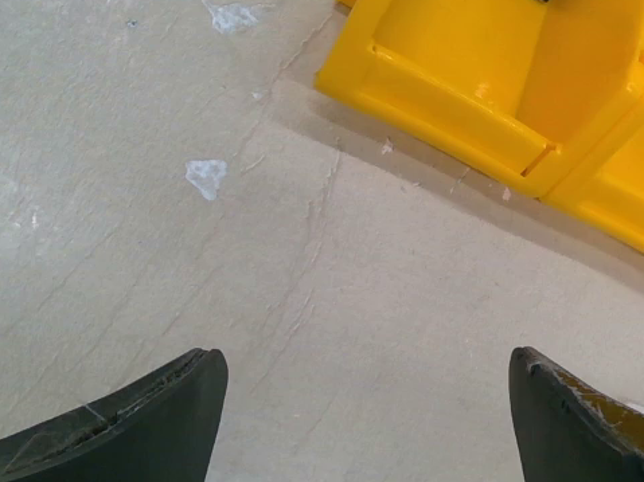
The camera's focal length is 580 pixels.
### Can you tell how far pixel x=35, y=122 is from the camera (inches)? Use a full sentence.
Pixel x=35, y=122 lies at roughly 9.0 in from the camera.

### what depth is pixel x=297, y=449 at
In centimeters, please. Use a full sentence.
Pixel x=297, y=449 lies at roughly 25.1 cm from the camera.

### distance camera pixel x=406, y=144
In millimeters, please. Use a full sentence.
Looking through the camera, pixel x=406, y=144 is about 277 mm away.

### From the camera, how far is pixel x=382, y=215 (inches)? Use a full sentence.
Pixel x=382, y=215 is at a depth of 10.7 in.

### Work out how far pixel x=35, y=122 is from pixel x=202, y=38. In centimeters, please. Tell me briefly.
Straight-line distance, pixel x=35, y=122 to pixel x=202, y=38: 7.2 cm.

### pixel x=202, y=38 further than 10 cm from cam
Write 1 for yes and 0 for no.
1

